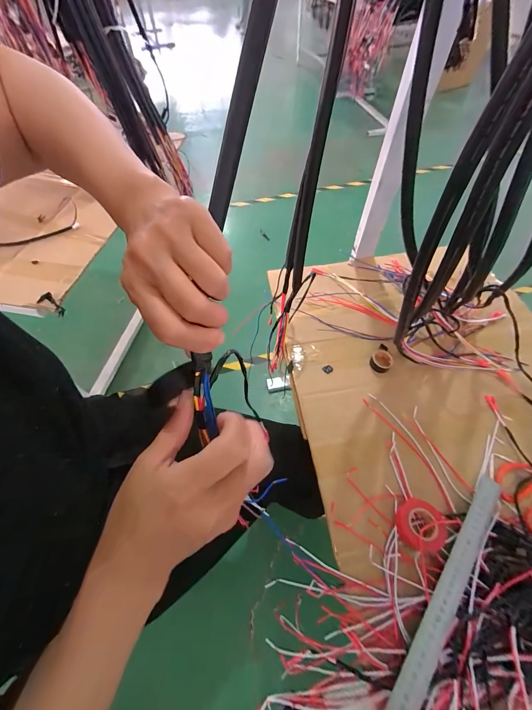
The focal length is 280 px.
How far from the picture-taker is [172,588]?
0.452m

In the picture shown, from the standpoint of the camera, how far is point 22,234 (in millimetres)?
752

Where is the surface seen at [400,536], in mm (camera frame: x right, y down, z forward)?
(178, 238, 366)

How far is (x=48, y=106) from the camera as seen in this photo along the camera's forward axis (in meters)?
0.253

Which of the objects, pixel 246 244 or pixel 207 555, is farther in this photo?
pixel 246 244

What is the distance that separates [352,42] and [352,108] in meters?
0.398

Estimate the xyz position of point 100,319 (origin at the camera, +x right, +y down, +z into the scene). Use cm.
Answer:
(-66.0, -14.3, 111.1)

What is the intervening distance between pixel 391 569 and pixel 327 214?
6.424ft

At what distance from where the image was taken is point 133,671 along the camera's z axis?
64.3 cm

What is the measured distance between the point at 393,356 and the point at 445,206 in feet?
1.006

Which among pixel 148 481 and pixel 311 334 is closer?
pixel 148 481

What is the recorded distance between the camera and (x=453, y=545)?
0.357m

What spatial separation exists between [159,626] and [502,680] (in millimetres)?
847

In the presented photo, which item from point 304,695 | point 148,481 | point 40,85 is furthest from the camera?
point 304,695

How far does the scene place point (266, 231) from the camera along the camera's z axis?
1651 mm

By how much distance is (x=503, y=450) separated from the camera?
0.423 meters

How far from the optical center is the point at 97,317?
1100 millimetres

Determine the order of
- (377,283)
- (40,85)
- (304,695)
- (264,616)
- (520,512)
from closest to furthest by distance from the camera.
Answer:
(40,85) < (304,695) < (520,512) < (377,283) < (264,616)

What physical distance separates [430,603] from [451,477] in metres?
0.160

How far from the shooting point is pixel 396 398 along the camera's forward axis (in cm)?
46.7

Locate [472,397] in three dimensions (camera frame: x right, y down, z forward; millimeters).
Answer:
(345, 70, 466)

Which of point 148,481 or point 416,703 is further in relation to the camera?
point 416,703

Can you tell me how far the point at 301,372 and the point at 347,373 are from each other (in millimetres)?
82
